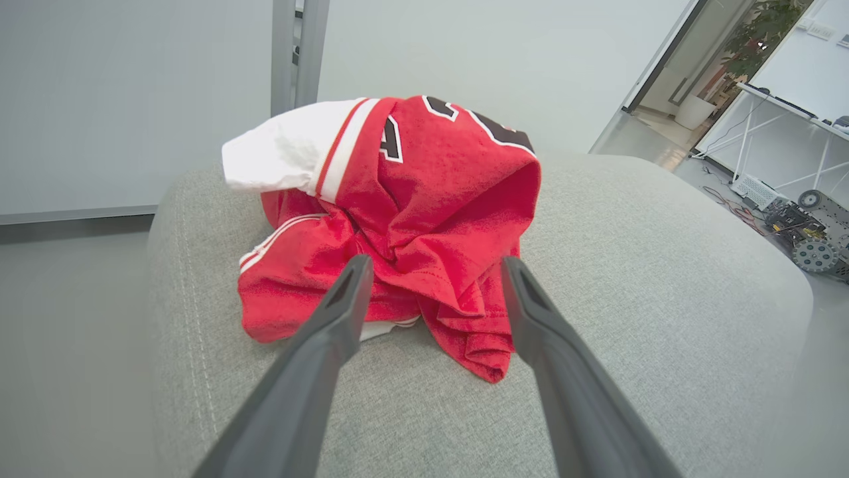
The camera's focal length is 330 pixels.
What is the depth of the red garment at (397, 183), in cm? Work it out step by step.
True size ≈ 14.0 cm
Endpoints: (374, 320), (413, 97)
Apparent size = √((413 − 374)² + (320 − 97)²) = 226 px
Distance from the camera = focal length × true size / apparent size = 330 × 14.0 / 226 = 20.4 cm
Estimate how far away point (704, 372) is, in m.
0.28
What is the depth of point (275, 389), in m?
0.06
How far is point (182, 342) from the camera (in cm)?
21.0
